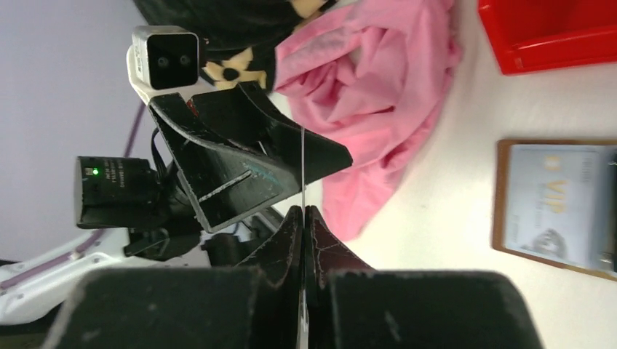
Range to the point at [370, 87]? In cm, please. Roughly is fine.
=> 33 cm
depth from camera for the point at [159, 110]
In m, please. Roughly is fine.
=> 0.21 m
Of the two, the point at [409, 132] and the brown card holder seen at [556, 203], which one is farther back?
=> the point at [409, 132]
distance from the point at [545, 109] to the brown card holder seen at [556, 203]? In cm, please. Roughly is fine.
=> 8 cm
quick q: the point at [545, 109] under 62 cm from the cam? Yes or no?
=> yes
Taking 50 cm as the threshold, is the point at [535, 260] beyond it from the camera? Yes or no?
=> no
